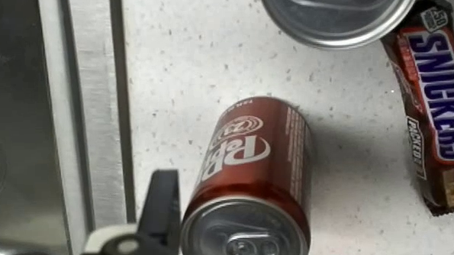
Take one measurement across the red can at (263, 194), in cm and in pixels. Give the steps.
Real span ≈ 5.1 cm
Edges: (200, 173), (308, 209)
Apparent span = √((308 − 200)² + (209 − 173)²) = 114 px
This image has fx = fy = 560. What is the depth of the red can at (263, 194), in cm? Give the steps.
Distance = focal length × real span ÷ apparent span = 560 × 5.1 ÷ 114 = 25.1 cm
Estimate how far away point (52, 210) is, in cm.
54.6
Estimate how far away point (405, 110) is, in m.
0.30
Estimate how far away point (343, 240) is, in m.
0.35
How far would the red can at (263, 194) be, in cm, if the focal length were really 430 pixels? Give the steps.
Distance = focal length × real span ÷ apparent span = 430 × 5.1 ÷ 114 = 19.2 cm
